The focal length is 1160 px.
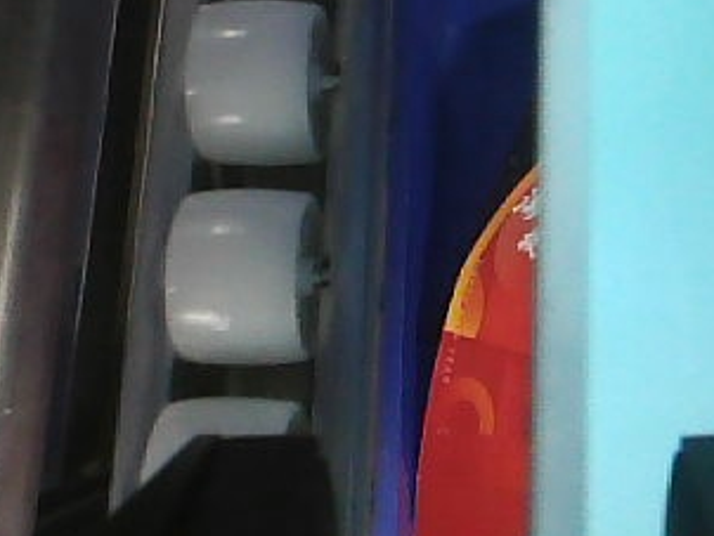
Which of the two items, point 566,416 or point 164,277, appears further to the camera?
point 164,277

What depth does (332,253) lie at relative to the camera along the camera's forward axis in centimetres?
22.3

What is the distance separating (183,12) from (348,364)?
0.248 ft

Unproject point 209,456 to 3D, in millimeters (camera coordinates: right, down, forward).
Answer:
(-13, 17, 107)

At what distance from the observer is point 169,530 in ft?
0.32

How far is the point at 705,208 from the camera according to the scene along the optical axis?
0.22m

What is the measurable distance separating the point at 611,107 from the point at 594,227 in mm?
25

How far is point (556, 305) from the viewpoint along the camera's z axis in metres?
0.14

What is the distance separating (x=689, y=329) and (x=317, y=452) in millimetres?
126

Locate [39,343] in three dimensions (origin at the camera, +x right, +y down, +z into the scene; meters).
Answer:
(-0.065, 0.015, 0.254)

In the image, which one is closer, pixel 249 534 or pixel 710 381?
pixel 249 534

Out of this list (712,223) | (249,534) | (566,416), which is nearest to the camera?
(249,534)

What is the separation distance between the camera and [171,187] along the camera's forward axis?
22.4 centimetres

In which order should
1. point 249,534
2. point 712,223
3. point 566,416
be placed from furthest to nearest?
point 712,223
point 566,416
point 249,534

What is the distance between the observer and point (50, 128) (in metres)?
0.26

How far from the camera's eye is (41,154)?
25.7 cm

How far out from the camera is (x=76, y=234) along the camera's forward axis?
0.26 meters

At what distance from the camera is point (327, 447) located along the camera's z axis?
0.22 meters

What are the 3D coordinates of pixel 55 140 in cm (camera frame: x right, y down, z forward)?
(-6.5, -2.8, 26.0)

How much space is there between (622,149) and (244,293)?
80 millimetres

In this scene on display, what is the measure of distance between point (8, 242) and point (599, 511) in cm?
13.0

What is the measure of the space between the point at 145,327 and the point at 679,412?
0.330 feet
